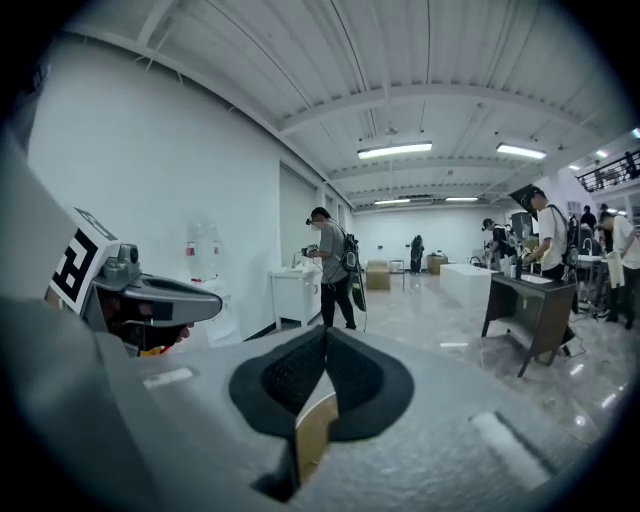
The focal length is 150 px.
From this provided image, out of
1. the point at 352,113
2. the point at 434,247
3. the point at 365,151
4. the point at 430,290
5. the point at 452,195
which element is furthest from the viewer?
the point at 434,247

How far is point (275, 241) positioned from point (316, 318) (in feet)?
4.418

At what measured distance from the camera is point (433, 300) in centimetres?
258.9

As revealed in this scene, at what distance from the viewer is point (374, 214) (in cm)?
533.2

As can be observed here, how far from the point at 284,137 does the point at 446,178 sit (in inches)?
170.56

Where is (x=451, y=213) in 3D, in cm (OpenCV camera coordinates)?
(449.7, -133.9, 440.5)

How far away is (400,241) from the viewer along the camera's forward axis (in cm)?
506.6

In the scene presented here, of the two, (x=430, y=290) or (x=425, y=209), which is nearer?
(x=430, y=290)

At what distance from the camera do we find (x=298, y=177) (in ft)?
9.404

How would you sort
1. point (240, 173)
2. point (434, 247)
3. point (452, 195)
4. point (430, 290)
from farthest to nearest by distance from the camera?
point (434, 247)
point (452, 195)
point (430, 290)
point (240, 173)

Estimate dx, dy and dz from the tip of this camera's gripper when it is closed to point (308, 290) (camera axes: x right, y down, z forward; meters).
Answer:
(-0.204, 0.449, 1.782)

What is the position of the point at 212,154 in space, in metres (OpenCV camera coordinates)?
(-1.107, -0.952, 1.139)

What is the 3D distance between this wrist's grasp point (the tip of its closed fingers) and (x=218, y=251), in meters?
1.314

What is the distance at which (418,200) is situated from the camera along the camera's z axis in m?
4.524

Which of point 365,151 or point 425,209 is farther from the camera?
point 425,209

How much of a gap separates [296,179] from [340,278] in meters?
2.203

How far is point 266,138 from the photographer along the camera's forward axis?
1806mm

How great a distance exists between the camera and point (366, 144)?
7.906 feet

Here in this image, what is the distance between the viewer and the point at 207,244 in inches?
39.67

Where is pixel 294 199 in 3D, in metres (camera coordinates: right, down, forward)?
(-0.569, -0.962, 2.712)

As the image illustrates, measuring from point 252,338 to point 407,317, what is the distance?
7.317 feet

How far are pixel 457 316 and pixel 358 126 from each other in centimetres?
336.0

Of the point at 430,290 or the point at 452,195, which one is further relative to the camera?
the point at 452,195

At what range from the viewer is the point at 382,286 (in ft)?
11.939

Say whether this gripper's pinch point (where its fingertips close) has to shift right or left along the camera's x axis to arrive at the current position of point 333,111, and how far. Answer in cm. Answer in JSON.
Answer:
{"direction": "right", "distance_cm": 10.8}

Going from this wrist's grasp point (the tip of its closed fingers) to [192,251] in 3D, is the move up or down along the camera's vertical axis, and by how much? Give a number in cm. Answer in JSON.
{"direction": "up", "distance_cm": 5.0}

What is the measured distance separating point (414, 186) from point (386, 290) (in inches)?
131.67
